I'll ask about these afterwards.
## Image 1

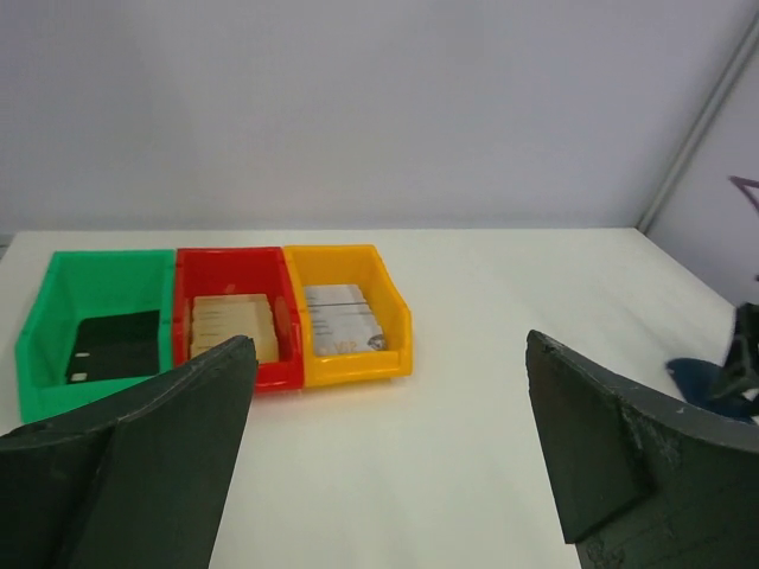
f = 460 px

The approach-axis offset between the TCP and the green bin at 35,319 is 0.16 m.
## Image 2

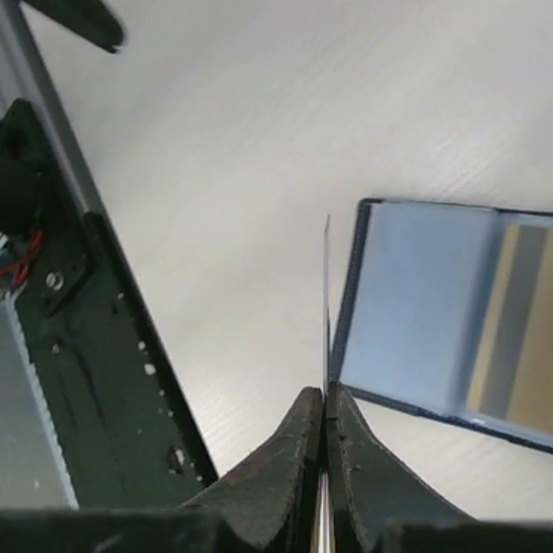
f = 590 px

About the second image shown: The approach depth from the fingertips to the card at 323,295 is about 0.14 m.
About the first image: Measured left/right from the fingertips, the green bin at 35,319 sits 0.32 m to the left.
